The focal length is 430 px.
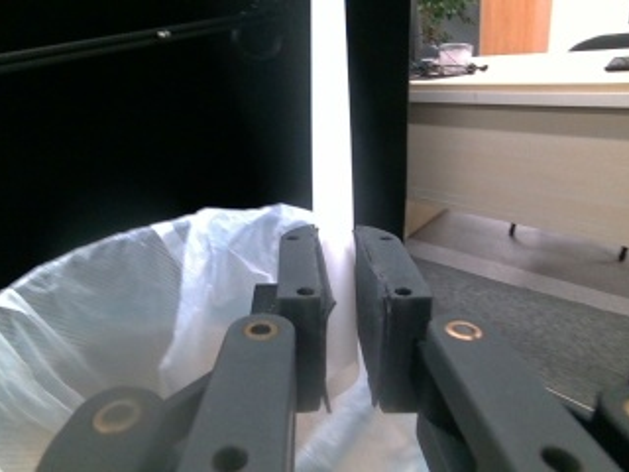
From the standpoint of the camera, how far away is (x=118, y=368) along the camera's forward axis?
1.010 ft

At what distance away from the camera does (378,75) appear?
130.4 centimetres

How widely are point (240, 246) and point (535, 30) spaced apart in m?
4.124

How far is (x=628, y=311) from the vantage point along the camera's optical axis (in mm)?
1502

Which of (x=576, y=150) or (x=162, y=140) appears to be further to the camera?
(x=576, y=150)

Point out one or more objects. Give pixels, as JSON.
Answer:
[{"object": "tube", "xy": [331, 118]}]

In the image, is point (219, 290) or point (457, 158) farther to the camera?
point (457, 158)

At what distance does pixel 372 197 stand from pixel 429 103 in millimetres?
521

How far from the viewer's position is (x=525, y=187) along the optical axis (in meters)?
1.592

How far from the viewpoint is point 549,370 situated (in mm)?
1328

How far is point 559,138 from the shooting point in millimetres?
1439

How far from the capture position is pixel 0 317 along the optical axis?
9.61 inches

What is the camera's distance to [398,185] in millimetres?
1496

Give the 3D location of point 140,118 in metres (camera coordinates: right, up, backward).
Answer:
(-0.430, 0.289, -1.034)

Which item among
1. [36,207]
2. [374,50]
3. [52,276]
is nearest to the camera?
[52,276]

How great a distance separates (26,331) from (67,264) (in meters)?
0.048

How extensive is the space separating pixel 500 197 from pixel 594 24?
2.702 m

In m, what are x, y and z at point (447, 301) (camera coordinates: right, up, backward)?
(0.516, -0.257, -1.684)
